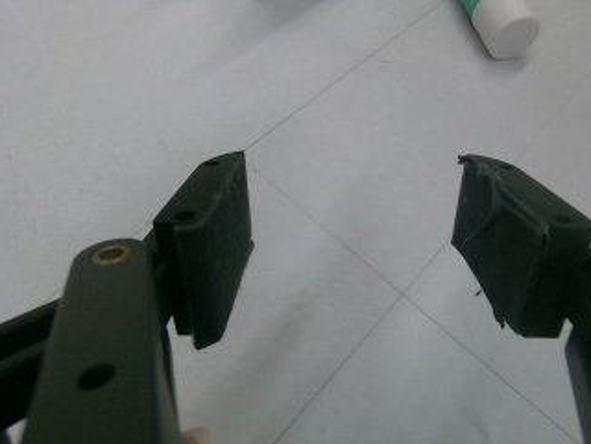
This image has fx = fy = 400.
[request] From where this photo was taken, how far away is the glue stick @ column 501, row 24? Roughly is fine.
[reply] about 19 cm
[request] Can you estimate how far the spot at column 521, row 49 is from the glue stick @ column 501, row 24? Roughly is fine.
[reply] about 2 cm
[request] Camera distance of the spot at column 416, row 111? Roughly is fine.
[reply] about 19 cm
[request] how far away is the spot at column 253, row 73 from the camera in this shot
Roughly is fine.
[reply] about 21 cm
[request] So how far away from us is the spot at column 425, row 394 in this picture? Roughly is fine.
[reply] about 13 cm
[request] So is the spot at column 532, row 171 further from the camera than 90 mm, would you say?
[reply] yes
